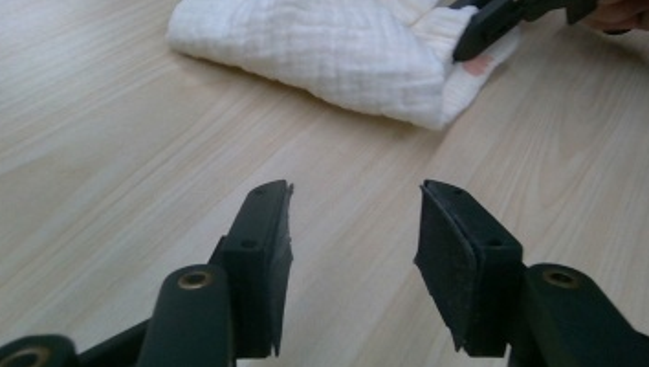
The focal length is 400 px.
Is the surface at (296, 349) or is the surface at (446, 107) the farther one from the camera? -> surface at (446, 107)
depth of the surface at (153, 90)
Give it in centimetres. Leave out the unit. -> 19.7
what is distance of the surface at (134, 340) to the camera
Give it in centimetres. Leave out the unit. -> 6.4
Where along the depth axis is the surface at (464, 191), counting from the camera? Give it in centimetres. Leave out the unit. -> 9.5
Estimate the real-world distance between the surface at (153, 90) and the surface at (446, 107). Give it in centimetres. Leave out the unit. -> 15.8
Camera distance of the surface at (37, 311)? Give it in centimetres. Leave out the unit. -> 13.7
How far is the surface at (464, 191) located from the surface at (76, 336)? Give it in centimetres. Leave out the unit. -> 13.6
